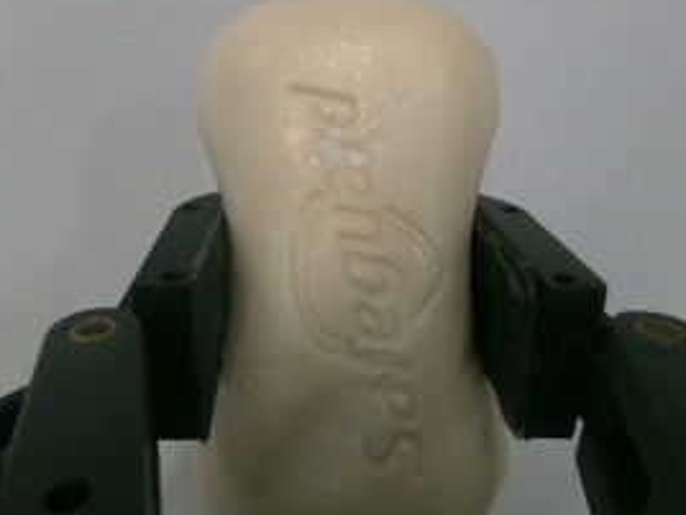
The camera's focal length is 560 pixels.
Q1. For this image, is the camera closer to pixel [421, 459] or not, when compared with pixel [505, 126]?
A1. Yes.

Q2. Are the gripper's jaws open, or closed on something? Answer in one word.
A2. Closed

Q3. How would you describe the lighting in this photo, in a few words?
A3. Dim and soft

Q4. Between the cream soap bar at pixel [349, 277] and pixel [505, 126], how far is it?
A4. 0.076 meters.

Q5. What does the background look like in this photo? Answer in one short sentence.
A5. The background is a plain, pale grey surface.

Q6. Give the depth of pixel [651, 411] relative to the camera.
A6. 0.064 meters.

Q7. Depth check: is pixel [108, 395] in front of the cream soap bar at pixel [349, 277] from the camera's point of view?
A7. Yes.

